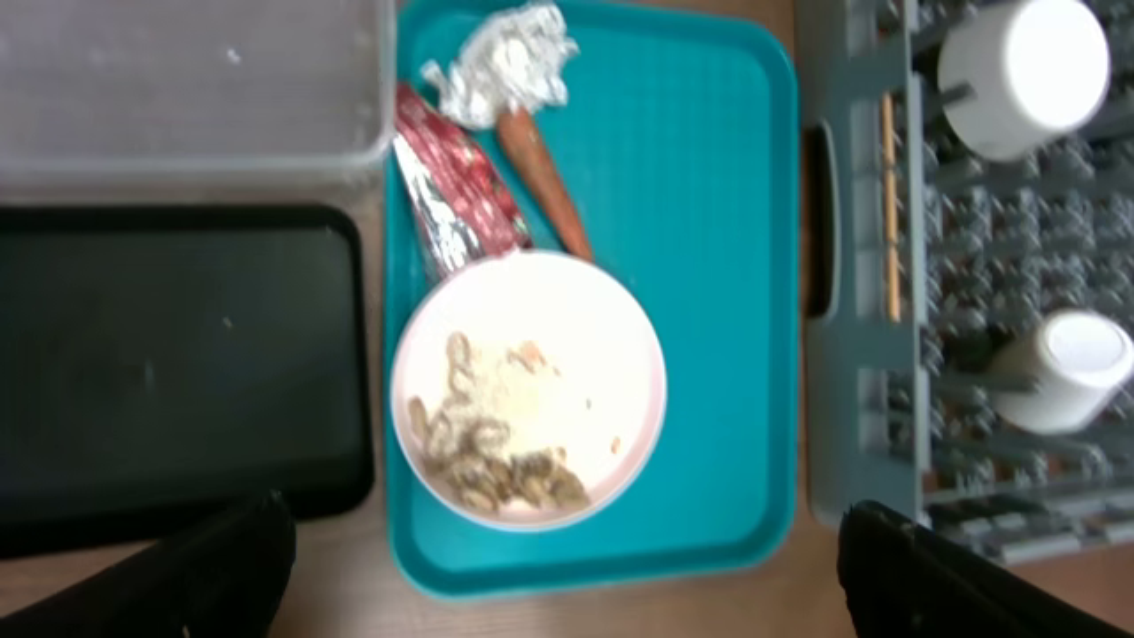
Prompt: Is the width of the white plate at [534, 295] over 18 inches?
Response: No.

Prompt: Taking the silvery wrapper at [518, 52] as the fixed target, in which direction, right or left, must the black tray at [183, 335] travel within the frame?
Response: Right.

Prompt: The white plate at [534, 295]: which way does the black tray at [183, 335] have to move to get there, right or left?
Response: Right.

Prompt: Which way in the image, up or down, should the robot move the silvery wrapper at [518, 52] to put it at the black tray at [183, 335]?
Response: Down.

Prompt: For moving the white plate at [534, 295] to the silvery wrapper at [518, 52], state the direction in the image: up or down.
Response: Up.

